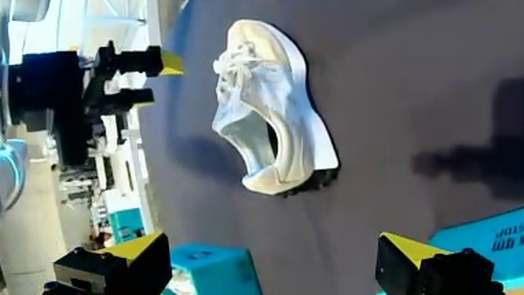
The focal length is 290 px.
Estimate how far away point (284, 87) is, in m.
0.38
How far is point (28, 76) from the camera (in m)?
0.20
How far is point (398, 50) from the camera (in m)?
0.31
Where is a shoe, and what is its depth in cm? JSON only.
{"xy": [266, 115], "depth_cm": 35.3}
